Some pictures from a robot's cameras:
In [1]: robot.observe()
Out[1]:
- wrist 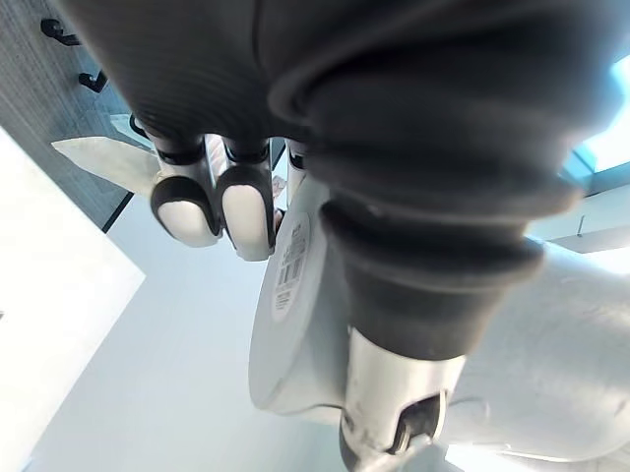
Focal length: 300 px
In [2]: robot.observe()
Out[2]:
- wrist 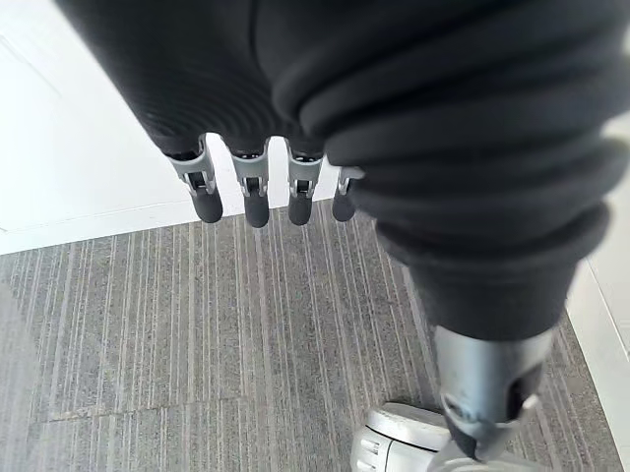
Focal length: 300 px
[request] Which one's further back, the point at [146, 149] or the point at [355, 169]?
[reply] point at [146, 149]
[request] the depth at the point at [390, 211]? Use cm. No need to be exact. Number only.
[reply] 7
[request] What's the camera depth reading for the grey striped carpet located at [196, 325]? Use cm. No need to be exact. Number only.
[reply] 58
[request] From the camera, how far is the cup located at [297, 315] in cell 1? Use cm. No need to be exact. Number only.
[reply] 9
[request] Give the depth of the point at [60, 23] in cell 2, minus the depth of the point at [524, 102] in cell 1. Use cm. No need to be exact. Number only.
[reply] 26
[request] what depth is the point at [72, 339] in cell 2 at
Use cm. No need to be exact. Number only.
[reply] 59
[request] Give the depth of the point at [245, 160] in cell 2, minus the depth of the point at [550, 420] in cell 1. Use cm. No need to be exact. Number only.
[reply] 4
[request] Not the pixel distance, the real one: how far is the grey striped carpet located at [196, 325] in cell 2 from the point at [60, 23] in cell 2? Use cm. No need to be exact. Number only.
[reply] 48
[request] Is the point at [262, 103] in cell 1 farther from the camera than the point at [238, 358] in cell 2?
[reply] no
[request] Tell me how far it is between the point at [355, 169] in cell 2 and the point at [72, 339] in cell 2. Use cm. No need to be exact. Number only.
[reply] 75
